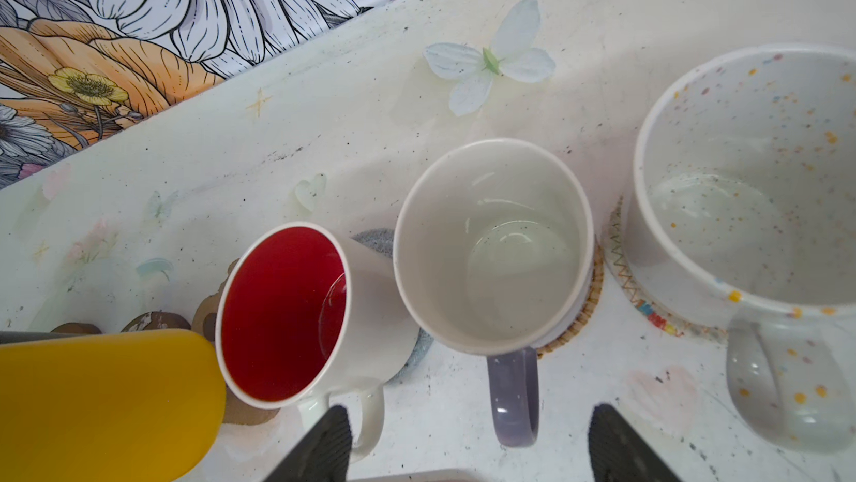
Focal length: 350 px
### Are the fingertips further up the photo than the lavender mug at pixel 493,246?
No.

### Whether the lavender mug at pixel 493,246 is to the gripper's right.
yes

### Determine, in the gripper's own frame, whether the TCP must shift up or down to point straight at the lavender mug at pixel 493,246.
Move down.

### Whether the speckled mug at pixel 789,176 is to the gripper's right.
yes

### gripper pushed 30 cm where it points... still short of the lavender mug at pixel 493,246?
no

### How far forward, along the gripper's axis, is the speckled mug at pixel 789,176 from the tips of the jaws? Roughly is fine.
I'd say 4 in.

